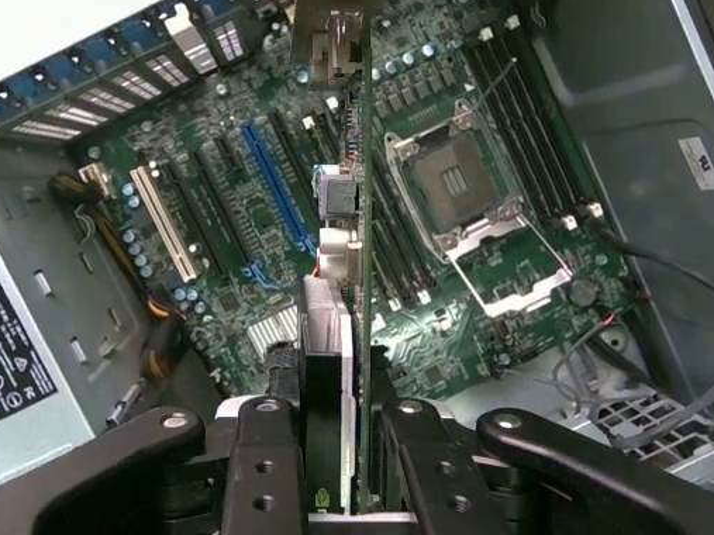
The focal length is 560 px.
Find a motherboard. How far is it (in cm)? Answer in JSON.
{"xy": [489, 271], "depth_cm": 40.0}
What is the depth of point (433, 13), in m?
0.390
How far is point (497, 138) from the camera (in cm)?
39.5
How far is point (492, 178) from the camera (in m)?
0.395
